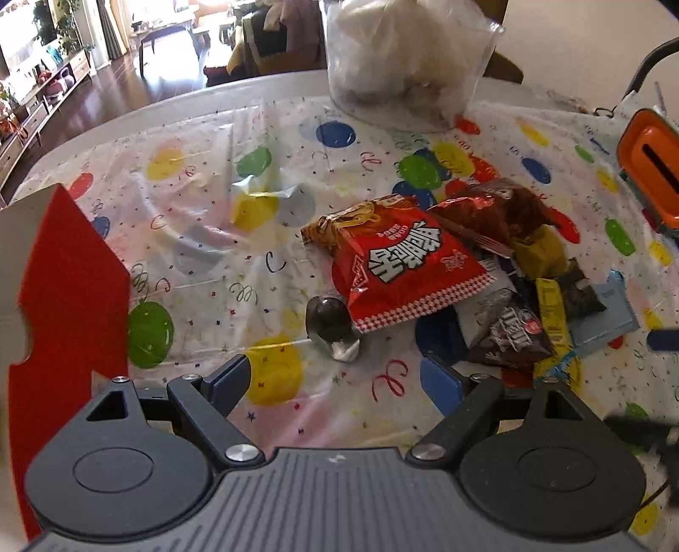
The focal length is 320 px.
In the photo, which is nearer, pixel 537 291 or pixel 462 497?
pixel 462 497

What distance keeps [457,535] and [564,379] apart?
199 millimetres

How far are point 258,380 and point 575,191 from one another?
41.0 cm

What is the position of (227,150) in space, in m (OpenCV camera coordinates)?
(-0.115, -0.141, 0.304)

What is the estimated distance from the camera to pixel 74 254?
5.66 inches

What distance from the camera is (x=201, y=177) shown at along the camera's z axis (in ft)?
0.92

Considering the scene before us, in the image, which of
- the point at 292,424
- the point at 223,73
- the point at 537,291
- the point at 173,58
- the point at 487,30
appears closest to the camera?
the point at 292,424

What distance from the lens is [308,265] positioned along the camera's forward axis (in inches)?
9.18

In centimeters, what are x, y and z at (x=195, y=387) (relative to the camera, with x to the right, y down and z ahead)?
(-4.5, 3.3, 9.0)

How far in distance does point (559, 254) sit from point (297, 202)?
234 mm

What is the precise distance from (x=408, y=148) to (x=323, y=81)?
19.6 cm

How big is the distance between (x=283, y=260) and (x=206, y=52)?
348.9 cm

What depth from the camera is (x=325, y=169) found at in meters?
0.29

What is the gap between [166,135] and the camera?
0.33 m

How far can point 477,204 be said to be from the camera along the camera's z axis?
217 mm

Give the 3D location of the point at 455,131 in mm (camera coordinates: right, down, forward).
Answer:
(148, -188, 342)

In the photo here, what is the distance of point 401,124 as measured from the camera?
1.095ft

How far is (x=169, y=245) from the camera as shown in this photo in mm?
239

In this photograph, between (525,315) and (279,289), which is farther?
(279,289)

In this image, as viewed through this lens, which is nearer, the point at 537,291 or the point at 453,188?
the point at 537,291

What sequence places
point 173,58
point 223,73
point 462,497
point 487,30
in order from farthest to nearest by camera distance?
point 173,58, point 223,73, point 487,30, point 462,497

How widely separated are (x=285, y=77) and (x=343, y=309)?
39.3 centimetres

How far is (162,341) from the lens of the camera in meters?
0.20
